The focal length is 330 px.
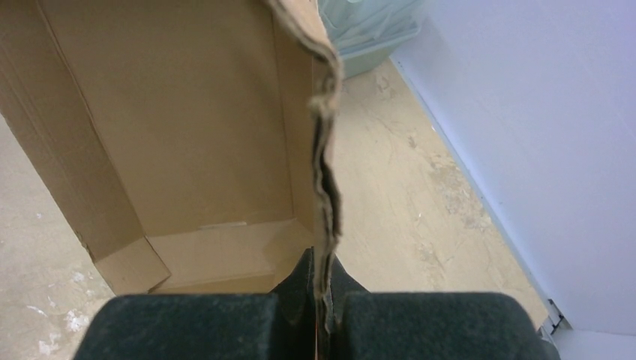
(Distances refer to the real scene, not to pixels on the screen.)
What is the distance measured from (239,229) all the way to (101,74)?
0.217m

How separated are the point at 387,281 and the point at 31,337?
0.426 meters

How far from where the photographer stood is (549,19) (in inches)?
17.99

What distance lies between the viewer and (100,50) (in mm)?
254

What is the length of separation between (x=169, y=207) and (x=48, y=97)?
0.151 m

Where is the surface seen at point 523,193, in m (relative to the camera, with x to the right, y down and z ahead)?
(0.364, 0.017, 0.589)

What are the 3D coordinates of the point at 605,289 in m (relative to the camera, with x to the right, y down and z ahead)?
(0.477, 0.179, 0.544)

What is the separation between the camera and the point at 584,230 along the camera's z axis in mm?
533

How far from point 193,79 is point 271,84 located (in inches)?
2.78

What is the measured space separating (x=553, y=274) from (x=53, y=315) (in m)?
0.766

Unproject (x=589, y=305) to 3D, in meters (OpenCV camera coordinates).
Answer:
(0.477, 0.219, 0.577)

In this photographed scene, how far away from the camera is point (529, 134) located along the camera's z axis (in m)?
0.541

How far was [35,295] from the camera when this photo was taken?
1.100ft

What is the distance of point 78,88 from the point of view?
0.266 metres

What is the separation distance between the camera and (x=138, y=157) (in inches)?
12.51

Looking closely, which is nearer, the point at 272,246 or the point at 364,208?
the point at 272,246

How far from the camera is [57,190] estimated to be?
10.98 inches

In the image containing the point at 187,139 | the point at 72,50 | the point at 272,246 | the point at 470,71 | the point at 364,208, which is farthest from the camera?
the point at 470,71

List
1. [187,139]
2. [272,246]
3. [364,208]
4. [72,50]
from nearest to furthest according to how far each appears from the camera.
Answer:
[72,50] → [187,139] → [272,246] → [364,208]

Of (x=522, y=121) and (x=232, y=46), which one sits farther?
(x=522, y=121)

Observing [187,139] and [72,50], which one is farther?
[187,139]

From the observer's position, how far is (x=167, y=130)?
311mm

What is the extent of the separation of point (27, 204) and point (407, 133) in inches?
21.90
